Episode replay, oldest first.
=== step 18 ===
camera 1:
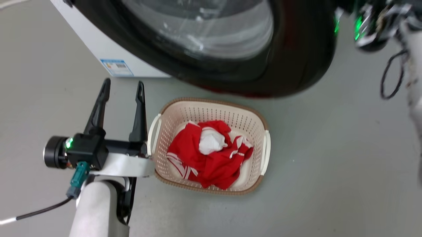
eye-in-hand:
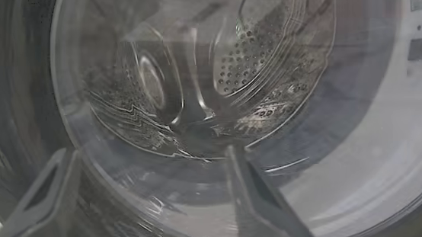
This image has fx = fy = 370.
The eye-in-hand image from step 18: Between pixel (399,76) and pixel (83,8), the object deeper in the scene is pixel (399,76).
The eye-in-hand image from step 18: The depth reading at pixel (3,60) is 28.7cm.
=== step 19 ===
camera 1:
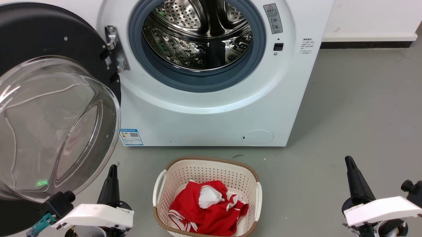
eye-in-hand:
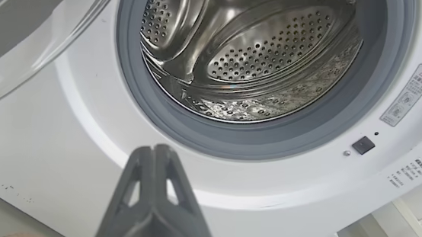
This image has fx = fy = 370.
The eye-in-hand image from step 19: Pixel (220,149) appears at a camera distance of 54.1cm.
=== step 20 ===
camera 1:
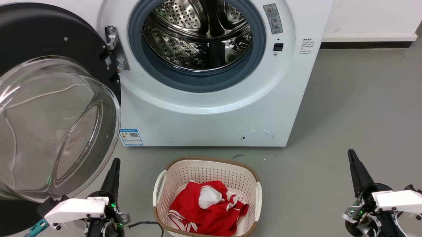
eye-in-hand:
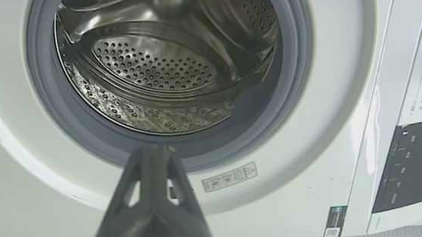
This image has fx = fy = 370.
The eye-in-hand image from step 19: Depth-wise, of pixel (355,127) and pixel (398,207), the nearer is pixel (355,127).
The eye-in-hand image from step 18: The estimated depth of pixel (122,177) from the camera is 38.8cm.
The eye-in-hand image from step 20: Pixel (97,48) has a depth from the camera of 81.8cm.
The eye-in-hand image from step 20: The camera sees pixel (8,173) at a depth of 51.5cm.
